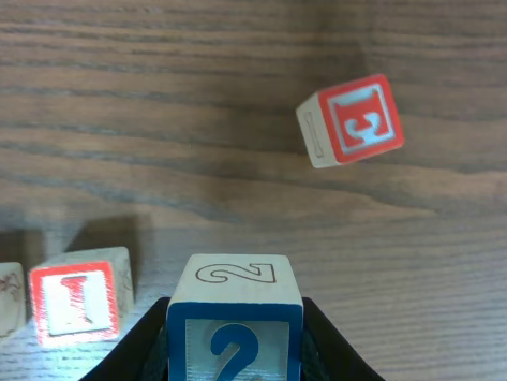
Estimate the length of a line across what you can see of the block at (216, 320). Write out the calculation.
Real size: about 2.9 cm
Edges: (167, 320), (302, 320)
Size in the image = 302 - 167 = 135 px
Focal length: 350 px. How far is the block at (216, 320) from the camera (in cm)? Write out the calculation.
Distance = focal length * real size / size in the image = 350 * 2.9 / 135 = 7.5 cm
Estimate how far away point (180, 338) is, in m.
0.076
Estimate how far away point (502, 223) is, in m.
0.175
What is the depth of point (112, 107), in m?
0.158
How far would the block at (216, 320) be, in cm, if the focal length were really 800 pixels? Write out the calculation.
Distance = focal length * real size / size in the image = 800 * 2.9 / 135 = 17.2 cm
